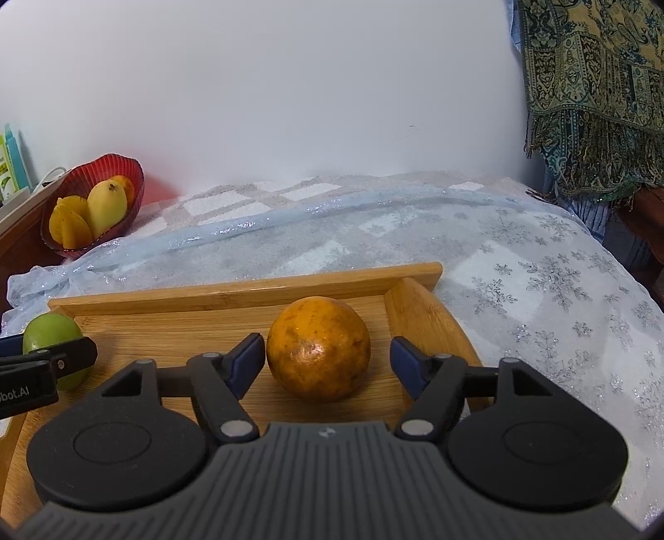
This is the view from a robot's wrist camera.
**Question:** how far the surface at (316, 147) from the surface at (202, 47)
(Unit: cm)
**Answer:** 28.3 cm

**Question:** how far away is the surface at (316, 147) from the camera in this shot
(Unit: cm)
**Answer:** 52.0 cm

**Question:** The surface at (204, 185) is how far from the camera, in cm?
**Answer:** 55.8 cm

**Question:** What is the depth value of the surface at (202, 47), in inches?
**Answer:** 15.8 in

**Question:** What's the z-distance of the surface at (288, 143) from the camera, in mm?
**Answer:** 516 mm

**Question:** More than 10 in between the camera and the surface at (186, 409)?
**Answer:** no

